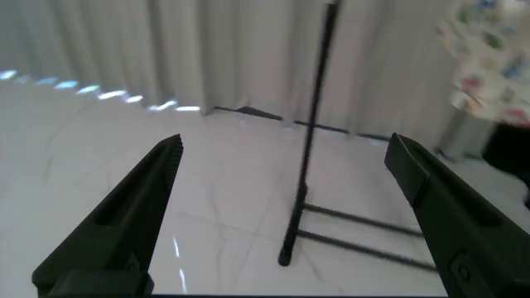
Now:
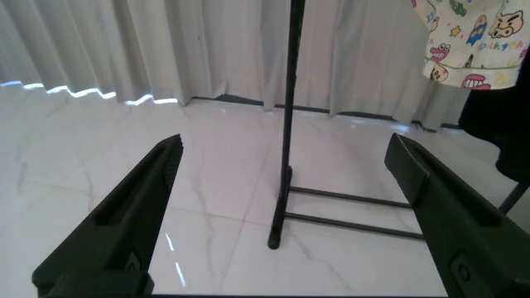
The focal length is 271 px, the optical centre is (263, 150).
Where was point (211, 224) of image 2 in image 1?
[223, 235]
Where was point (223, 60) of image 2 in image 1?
[247, 73]
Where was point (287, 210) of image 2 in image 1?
[300, 228]
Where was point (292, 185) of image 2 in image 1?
[307, 202]
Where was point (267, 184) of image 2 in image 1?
[281, 199]
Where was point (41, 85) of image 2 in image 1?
[76, 83]
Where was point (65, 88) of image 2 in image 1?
[97, 87]
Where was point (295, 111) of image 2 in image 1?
[315, 127]
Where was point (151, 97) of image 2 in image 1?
[174, 103]
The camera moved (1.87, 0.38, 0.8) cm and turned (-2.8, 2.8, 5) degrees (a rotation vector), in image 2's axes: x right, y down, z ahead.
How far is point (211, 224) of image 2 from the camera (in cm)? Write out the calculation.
Same point in image 1: (223, 235)
Lens distortion: small
Without the rotation = (223, 235) rotated by (2.8, -2.8, -5) degrees = (217, 225)
Parallax in x = 217 - 211 = 6 px, too small to triangulate
Depth by eye ≈ 95.4 cm
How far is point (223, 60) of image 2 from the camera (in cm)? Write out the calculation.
Same point in image 1: (247, 73)
Lens distortion: small
Without the rotation = (247, 73) rotated by (2.8, -2.8, -5) degrees = (226, 60)
Parallax in x = 226 - 223 = 3 px, too small to triangulate
Depth by eye ≈ 158.7 cm
